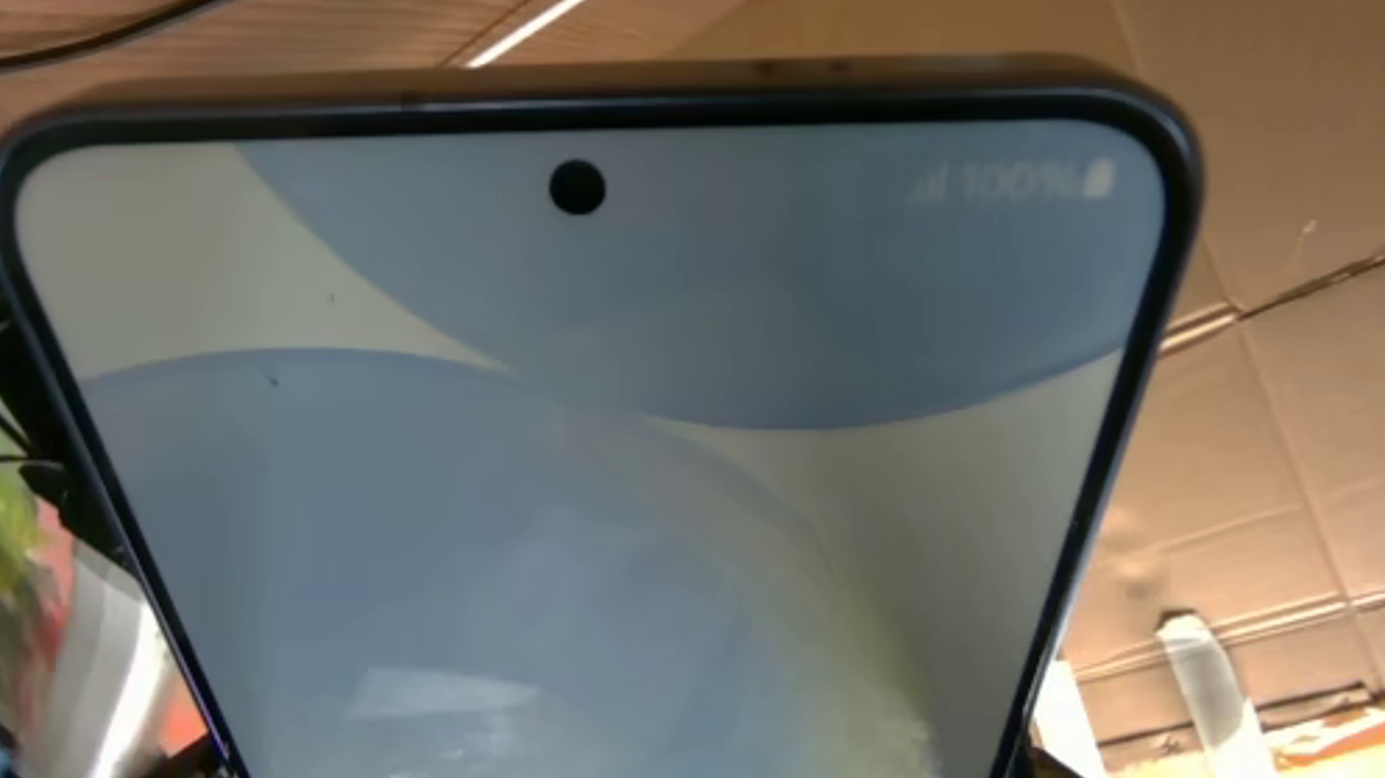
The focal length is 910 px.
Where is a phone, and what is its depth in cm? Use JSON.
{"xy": [594, 375], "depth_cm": 6.6}
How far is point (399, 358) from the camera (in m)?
0.066
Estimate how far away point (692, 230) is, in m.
0.060
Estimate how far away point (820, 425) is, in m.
0.068
